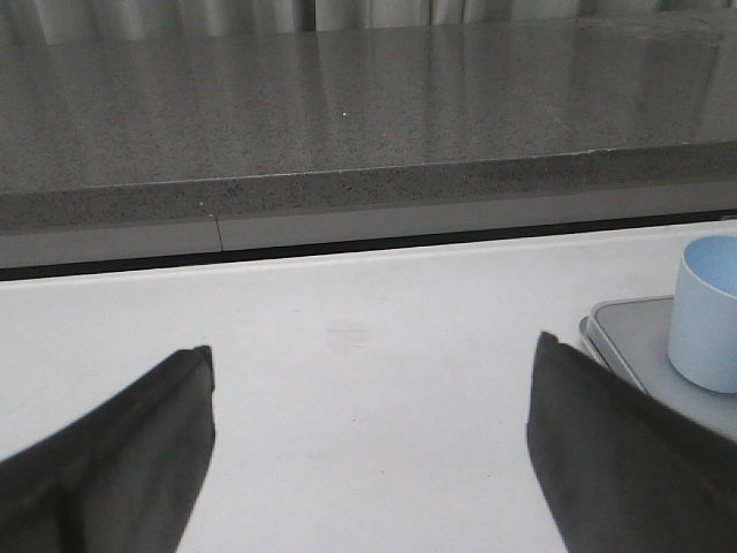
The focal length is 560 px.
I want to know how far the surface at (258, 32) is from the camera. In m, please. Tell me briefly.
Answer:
From where the picture was taken, the surface at (258, 32) is about 1.075m away.
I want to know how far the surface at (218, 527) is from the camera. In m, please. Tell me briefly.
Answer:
From where the picture was taken, the surface at (218, 527) is about 0.344m away.
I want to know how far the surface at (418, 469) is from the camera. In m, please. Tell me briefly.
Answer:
From where the picture was taken, the surface at (418, 469) is about 0.372m away.
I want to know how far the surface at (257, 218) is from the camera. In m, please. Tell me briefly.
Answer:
From where the picture was taken, the surface at (257, 218) is about 0.563m away.
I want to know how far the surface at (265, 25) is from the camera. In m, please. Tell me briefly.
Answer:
From where the picture was taken, the surface at (265, 25) is about 1.068m away.
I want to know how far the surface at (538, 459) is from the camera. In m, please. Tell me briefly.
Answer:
From where the picture was taken, the surface at (538, 459) is about 0.109m away.
